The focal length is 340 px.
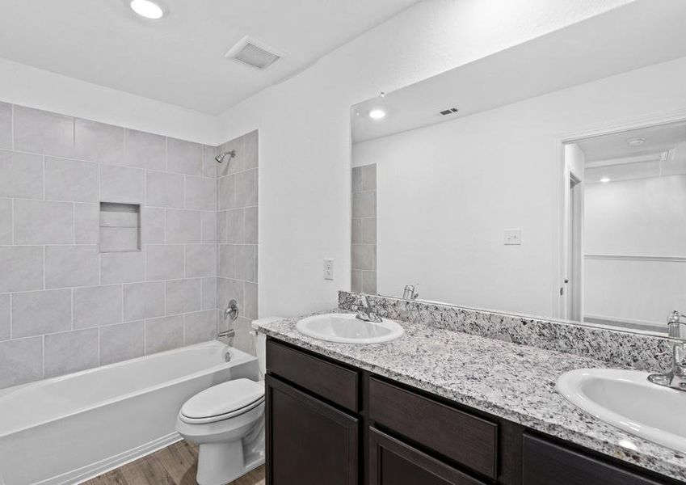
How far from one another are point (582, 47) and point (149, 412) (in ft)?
9.22

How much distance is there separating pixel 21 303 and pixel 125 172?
106cm

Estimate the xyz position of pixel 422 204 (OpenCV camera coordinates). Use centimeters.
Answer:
(37, -18, 158)

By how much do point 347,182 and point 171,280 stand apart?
1774 millimetres

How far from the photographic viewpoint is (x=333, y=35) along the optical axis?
1.80m

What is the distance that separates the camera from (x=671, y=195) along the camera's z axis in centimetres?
99

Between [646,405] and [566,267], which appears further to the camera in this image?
[566,267]

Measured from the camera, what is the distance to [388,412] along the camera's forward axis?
1045 mm

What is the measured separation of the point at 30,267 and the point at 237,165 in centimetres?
150

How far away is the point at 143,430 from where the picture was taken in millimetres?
2082

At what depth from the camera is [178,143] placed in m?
2.79

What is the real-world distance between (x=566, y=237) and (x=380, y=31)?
131cm

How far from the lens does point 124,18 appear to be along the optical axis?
66.2 inches

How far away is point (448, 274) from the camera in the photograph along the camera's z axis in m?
1.49

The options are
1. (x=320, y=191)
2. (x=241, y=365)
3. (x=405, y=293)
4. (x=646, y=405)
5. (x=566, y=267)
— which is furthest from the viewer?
(x=241, y=365)

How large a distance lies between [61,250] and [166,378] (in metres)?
1.18

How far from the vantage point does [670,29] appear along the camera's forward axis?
100 centimetres

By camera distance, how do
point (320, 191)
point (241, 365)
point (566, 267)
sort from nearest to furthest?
1. point (566, 267)
2. point (320, 191)
3. point (241, 365)

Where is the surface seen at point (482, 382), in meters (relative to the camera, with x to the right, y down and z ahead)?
(0.38, 0.38, 0.91)

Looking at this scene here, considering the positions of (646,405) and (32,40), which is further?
(32,40)

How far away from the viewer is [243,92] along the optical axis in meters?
2.53

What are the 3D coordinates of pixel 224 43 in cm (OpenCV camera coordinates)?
(-66, -111, 189)
